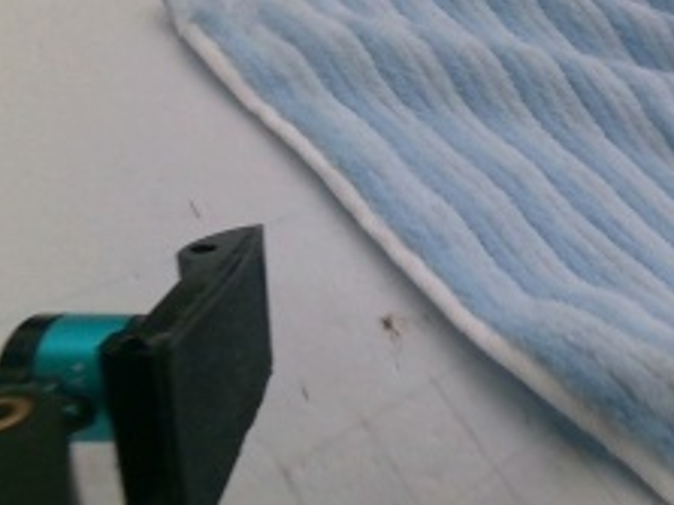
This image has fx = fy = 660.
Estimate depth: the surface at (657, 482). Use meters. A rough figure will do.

About 0.14 metres

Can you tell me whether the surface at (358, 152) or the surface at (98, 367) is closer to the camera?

The surface at (98, 367)

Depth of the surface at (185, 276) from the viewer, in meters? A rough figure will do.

About 0.09 metres

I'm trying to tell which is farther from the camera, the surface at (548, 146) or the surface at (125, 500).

The surface at (548, 146)

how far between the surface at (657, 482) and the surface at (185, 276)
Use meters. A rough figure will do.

About 0.12 metres

